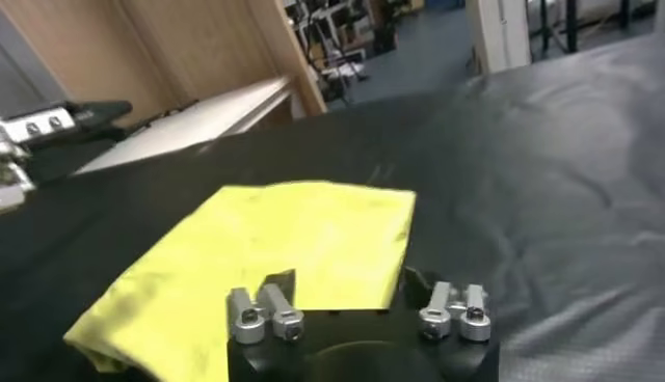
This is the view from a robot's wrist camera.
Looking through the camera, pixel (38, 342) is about 23.3 cm away.
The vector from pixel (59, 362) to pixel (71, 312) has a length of 5.1 cm.
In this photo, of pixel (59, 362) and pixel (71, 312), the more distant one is pixel (71, 312).
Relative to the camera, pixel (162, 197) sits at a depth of 41.8 cm.
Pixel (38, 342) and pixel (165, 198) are 20.5 cm apart.
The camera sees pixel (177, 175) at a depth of 47.1 cm.
